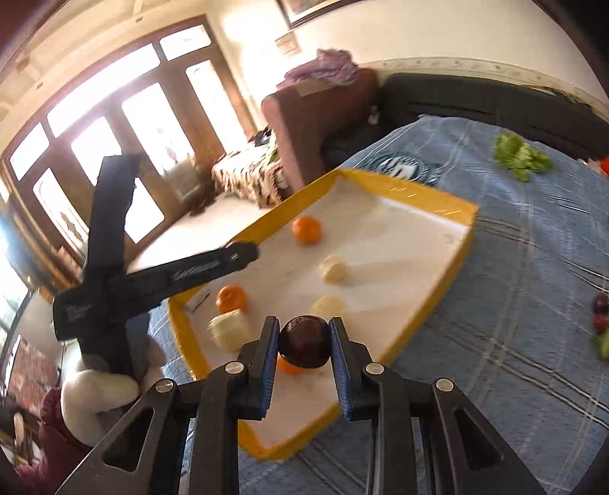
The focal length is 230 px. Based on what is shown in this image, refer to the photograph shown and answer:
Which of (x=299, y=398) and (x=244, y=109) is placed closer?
(x=299, y=398)

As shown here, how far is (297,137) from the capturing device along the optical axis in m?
1.217

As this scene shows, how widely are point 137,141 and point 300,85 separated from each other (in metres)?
2.218

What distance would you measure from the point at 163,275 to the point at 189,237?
2.420 metres

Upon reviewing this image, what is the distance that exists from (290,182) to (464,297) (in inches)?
58.95

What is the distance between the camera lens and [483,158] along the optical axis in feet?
1.039

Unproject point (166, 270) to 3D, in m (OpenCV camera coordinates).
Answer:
(-0.071, 0.004, 0.109)

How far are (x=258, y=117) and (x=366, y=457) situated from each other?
3.550 meters

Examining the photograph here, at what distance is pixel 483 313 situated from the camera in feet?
0.537

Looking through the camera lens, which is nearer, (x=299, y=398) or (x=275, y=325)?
(x=275, y=325)

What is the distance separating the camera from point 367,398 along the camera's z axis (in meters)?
0.065

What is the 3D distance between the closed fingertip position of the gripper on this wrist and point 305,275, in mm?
139

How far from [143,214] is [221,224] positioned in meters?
1.267

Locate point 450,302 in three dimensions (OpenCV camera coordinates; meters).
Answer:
(0.140, 0.037, 0.186)

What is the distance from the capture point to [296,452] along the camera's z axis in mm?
133

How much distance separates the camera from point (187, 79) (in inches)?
79.46

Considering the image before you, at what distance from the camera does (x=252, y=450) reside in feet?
0.381

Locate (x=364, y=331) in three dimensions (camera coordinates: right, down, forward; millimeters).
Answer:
(56, 61, 197)

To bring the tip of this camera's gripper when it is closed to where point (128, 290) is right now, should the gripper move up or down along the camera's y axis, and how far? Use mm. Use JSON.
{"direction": "up", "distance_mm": 22}

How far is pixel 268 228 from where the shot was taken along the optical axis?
32.1 cm

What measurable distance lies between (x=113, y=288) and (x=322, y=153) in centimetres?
144.7

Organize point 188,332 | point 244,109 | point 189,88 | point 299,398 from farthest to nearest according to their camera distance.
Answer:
point 244,109 → point 189,88 → point 188,332 → point 299,398

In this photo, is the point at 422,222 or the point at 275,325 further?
the point at 422,222

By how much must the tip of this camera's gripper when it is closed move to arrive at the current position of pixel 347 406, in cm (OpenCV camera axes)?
(1.4, 1.0, -6.4)

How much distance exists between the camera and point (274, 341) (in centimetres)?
10.1

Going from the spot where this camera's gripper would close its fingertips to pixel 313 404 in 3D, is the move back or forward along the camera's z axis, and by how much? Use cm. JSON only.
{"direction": "forward", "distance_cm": 3.5}

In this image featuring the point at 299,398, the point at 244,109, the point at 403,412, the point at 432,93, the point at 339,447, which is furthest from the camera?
the point at 244,109
